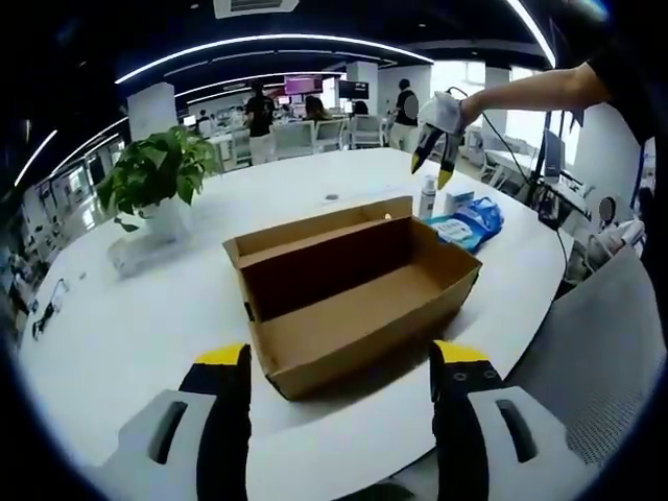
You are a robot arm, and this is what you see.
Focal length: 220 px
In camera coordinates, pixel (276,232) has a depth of 42 centimetres.
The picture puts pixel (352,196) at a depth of 63 centimetres.
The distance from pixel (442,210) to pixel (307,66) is 703 centimetres.
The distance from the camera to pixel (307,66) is 490 centimetres.
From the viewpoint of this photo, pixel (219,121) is 442 centimetres away.
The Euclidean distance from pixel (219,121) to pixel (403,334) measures 632 centimetres.
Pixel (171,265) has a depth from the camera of 39 centimetres.
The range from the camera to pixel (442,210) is 58 centimetres.
